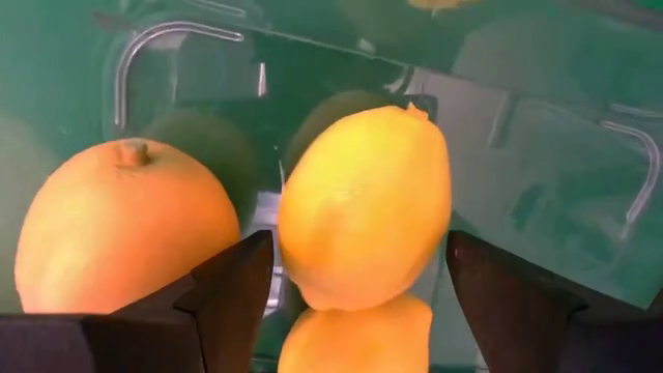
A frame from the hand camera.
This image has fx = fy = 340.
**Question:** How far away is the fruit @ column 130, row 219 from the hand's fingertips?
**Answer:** Roughly 2.6 inches.

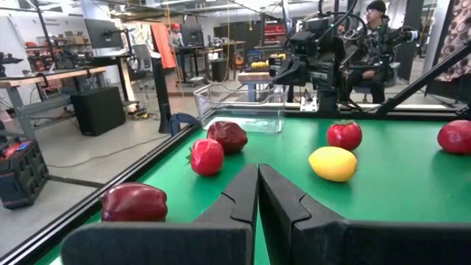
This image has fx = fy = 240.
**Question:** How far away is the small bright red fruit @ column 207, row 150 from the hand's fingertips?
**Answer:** Roughly 12.5 inches.

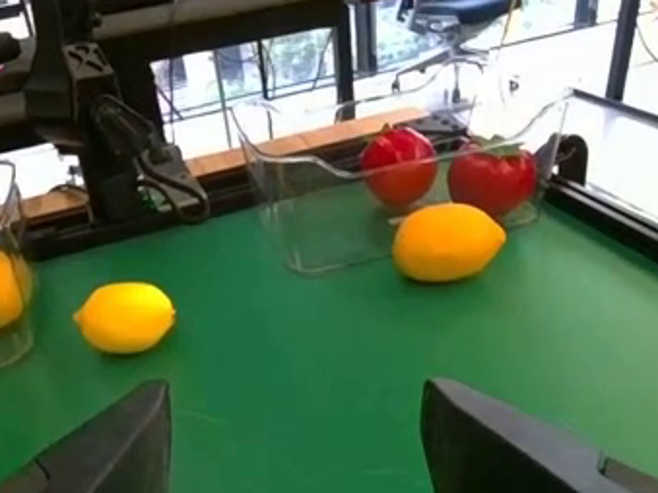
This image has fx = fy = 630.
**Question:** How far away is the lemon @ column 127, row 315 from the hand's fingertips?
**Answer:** Roughly 13.5 inches.

